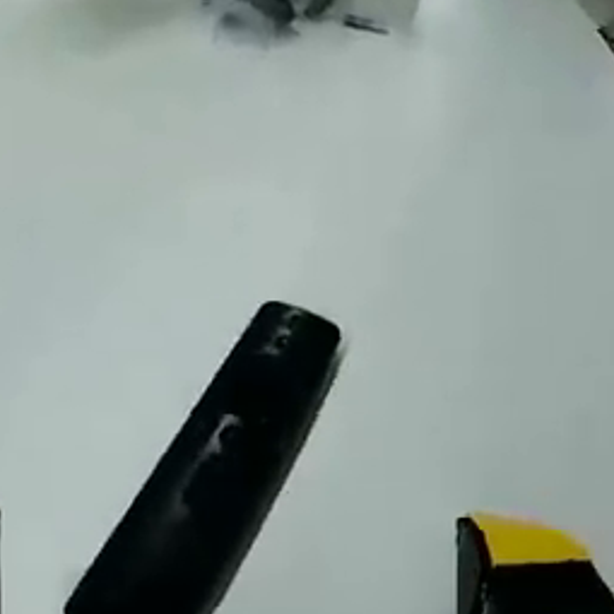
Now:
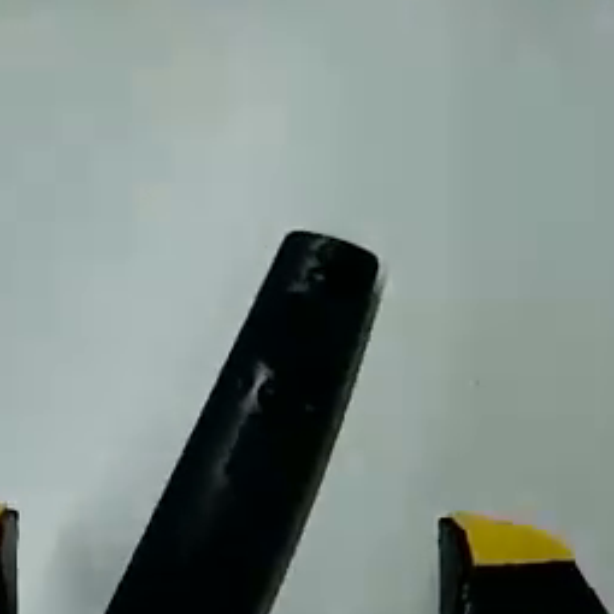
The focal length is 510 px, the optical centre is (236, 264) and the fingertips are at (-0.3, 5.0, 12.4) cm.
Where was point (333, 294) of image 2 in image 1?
[295, 360]
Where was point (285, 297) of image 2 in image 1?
[254, 358]
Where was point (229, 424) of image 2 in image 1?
[191, 461]
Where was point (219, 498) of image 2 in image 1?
[175, 519]
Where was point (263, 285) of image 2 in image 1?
[236, 345]
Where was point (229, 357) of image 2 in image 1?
[198, 404]
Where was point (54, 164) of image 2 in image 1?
[68, 218]
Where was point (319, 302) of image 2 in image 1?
[283, 365]
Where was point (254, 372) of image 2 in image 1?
[218, 418]
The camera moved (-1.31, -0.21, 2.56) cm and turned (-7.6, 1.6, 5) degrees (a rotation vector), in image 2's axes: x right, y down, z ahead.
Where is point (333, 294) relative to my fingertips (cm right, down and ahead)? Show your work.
In image 1: (295, 360)
Lens distortion: small
Without the rotation = (295, 360) rotated by (7.6, -1.6, -5) degrees = (285, 286)
Shift in x = 285 − 333 = -48 px
Pixels from centre = 285 − 236 = 49 px
Depth = (focal length × move right − pixels from centre × move ahead) / shift = (510 × (-1.31) − 49 × 2.56) / (-48) = (-668.1 − 125.44) / (-48) = -793.54 / (-48) = 16.5 cm
Right of the camera = (x − centre x) × depth / focal length = (333 − 236) × 16.5 / 510 = 3.1 cm
Down from the camera = (y − centre y) × depth / focal length = (294 − 264) × 16.5 / 510 = 1.0 cm
Offset = (right, down, depth) − fingertips = (3.1, 1.0, 16.5) − (-0.3, 5.0, 12.4) = (3.4, -4.0, 4.1) cm
If I closed now, would that point be between the fingertips? no
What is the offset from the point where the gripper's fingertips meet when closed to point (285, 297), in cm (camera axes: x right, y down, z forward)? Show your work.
In image 1: (254, 358)
Lens distortion: small
Without the rotation = (254, 358) rotated by (7.6, -1.6, -5) degrees = (245, 288)
Shift in x = 245 − 285 = -40 px
Pixels from centre = 245 − 236 = 9 px
Depth = (focal length × move right − pixels from centre × move ahead) / shift = (510 × (-1.31) − 9 × 2.56) / (-40) = (-668.1 − 23.04) / (-40) = -691.14 / (-40) = 17.3 cm
Right of the camera = (x − centre x) × depth / focal length = (285 − 236) × 17.3 / 510 = 1.7 cm
Down from the camera = (y − centre y) × depth / focal length = (297 − 264) × 17.3 / 510 = 1.1 cm
Offset = (right, down, depth) − fingertips = (1.7, 1.1, 17.3) − (-0.3, 5.0, 12.4) = (2.0, -3.9, 4.9) cm
If I closed now, would that point be between the fingertips? no
